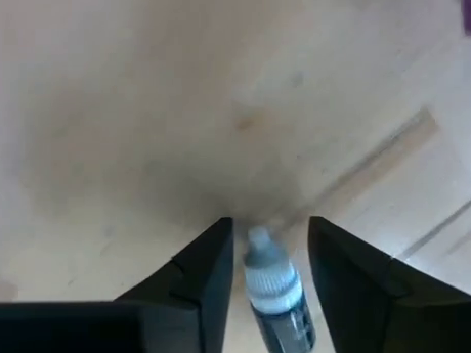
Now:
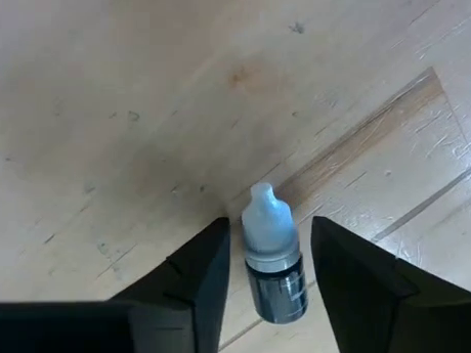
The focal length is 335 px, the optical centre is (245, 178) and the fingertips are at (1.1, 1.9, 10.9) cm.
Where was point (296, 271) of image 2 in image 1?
[300, 309]
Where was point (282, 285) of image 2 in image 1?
[288, 325]
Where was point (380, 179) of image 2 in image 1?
[385, 212]
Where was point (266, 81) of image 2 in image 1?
[270, 126]
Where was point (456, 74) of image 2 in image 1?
[449, 113]
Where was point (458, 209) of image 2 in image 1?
[465, 238]
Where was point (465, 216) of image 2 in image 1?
out of view
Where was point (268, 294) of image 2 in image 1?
[275, 329]
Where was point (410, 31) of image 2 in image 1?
[403, 77]
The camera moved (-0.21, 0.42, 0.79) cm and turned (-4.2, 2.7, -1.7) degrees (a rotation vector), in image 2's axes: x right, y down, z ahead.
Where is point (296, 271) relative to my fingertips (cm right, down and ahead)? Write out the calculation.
Same point in image 1: (300, 309)
Lens distortion: small, but the parallax is too slight for a reliable depth
Estimated depth ~ 10.4 cm
Right of the camera = (x - centre x) * depth / focal length = (296 - 245) * 10.4 / 335 = 1.6 cm
Down from the camera = (y - centre y) * depth / focal length = (271 - 178) * 10.4 / 335 = 2.9 cm
Offset = (right, down, depth) - fingertips = (1.6, 2.9, 10.4) - (1.1, 1.9, 10.9) = (0.5, 1.0, -0.5) cm
Would closing now pinch that exact spot? yes
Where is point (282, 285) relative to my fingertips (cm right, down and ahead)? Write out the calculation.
Same point in image 1: (288, 325)
Lens distortion: small, but the parallax is too slight for a reliable depth
Estimated depth ~ 10.3 cm
Right of the camera = (x - centre x) * depth / focal length = (282 - 245) * 10.3 / 335 = 1.1 cm
Down from the camera = (y - centre y) * depth / focal length = (285 - 178) * 10.3 / 335 = 3.3 cm
Offset = (right, down, depth) - fingertips = (1.1, 3.3, 10.3) - (1.1, 1.9, 10.9) = (0.0, 1.4, -0.6) cm
Would closing now pinch that exact spot? maybe
